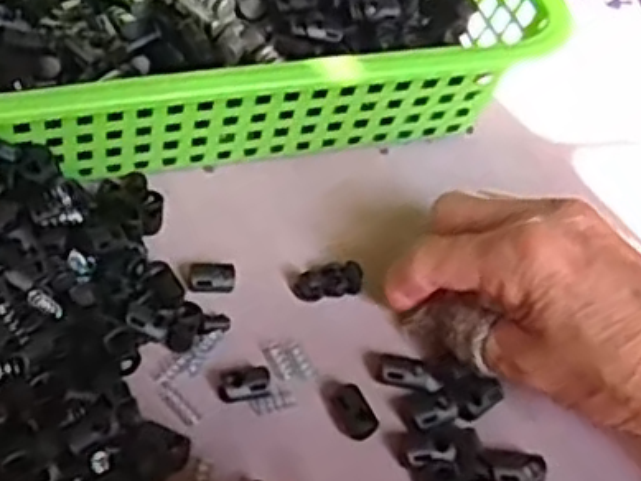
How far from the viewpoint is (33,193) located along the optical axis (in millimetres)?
373

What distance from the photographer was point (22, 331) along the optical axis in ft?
1.080

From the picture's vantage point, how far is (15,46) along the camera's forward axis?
414 millimetres

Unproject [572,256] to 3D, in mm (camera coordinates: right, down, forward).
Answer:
(85, 5, 337)

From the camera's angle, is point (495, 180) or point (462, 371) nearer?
point (462, 371)

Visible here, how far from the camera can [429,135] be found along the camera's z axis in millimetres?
481

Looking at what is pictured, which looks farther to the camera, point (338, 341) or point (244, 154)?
point (244, 154)

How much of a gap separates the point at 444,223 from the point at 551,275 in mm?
58

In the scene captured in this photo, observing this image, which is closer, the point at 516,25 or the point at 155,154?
the point at 155,154

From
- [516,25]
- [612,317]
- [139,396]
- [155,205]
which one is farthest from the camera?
[516,25]

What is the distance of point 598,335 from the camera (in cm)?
33.0

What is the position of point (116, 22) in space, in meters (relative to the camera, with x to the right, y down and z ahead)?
(-0.104, -0.111, 0.465)

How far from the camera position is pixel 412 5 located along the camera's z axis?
50.1 cm

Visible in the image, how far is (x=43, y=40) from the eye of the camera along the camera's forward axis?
416mm

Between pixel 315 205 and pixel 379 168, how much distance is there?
4.2 cm

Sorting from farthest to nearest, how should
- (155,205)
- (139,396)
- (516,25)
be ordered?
1. (516,25)
2. (155,205)
3. (139,396)

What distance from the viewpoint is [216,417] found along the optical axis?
363 mm

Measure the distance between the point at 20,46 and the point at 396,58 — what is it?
17.0 cm

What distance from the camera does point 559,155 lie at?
49.8 centimetres

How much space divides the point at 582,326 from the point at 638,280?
26 millimetres

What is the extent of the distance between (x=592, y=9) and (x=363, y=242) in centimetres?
26.7

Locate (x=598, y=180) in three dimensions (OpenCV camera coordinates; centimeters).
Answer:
(13.9, -3.1, 49.5)

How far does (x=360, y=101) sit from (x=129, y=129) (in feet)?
0.345
